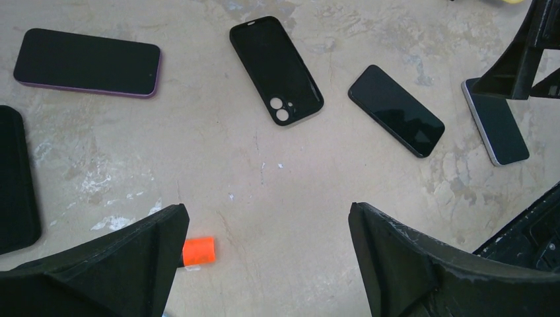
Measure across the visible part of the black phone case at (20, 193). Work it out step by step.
Physical size ~ 13.9 cm
Edge pixels: (20, 115), (20, 248)
Apparent size = 248 - 115 = 133 px
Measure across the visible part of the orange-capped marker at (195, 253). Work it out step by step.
Physical size ~ 2.6 cm
Edge pixels: (194, 239), (197, 264)
Apparent size = sqrt((197 - 194)**2 + (264 - 239)**2) = 25 px
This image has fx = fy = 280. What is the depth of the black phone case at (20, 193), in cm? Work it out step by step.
Distance from the camera = focal length * physical size / apparent size = 280 * 13.9 / 133 = 29.3 cm
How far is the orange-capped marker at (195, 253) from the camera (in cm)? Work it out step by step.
Distance from the camera = focal length * physical size / apparent size = 280 * 2.6 / 25 = 29.1 cm
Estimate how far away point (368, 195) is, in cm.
37.3
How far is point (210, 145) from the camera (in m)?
0.342
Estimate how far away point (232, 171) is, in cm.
34.1
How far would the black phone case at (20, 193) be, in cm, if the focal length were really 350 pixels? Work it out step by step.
Distance from the camera = focal length * physical size / apparent size = 350 * 13.9 / 133 = 36.6 cm
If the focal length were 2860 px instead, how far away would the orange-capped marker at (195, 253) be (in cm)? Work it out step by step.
Distance from the camera = focal length * physical size / apparent size = 2860 * 2.6 / 25 = 297.4 cm
